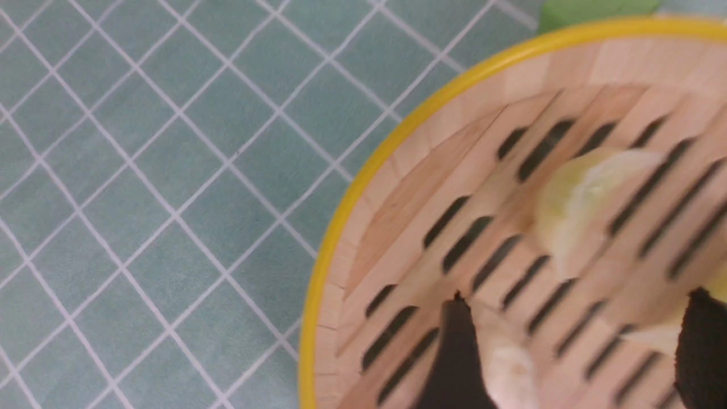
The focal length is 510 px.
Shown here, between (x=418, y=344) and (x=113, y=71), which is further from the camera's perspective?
(x=113, y=71)

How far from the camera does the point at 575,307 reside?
198 millimetres

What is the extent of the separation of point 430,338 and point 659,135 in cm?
11.9

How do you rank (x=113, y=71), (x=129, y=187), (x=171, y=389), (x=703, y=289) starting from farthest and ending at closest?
(x=113, y=71), (x=129, y=187), (x=171, y=389), (x=703, y=289)

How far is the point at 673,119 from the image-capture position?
19.7 cm

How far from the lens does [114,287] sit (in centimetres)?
28.1

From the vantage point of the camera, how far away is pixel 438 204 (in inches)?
8.33

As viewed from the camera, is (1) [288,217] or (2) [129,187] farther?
(2) [129,187]

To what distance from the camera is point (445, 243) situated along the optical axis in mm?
211

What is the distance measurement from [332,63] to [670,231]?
185mm

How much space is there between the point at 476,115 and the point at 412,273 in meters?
0.068

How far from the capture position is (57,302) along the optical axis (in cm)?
28.6

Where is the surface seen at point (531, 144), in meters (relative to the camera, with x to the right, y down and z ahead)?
(0.063, -0.028, 0.208)

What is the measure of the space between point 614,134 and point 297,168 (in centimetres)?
15.3

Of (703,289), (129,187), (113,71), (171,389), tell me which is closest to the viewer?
(703,289)

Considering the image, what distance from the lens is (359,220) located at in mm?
197

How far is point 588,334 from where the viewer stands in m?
0.197

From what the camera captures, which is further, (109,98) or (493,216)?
(109,98)

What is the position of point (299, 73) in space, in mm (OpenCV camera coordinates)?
(-42, -79, 288)

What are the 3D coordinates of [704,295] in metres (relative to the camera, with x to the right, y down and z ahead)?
(0.119, 0.029, 0.186)

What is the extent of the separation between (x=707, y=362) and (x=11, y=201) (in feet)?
1.166

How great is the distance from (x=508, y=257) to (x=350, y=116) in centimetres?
11.7

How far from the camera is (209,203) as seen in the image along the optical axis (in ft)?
0.921
